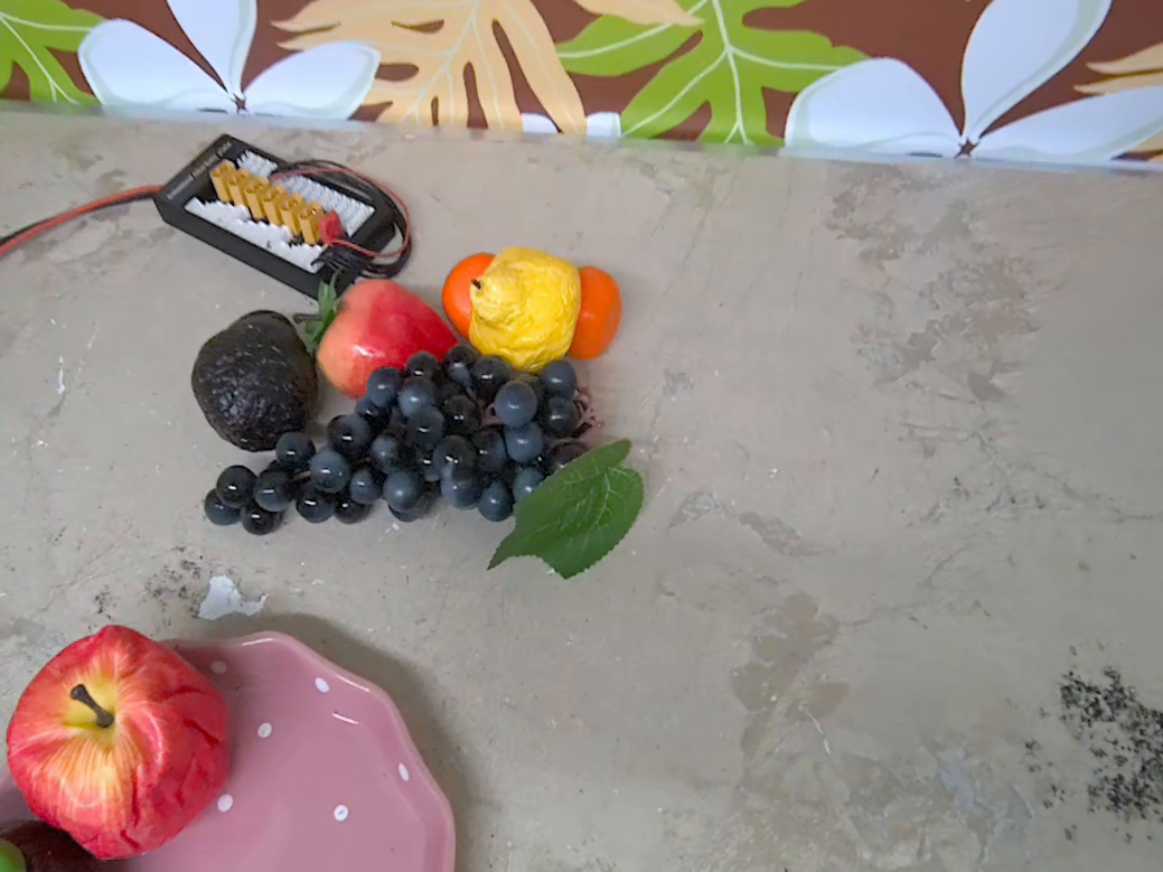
the yellow fruit seen at 525,300 width estimate ... 5.0 cm
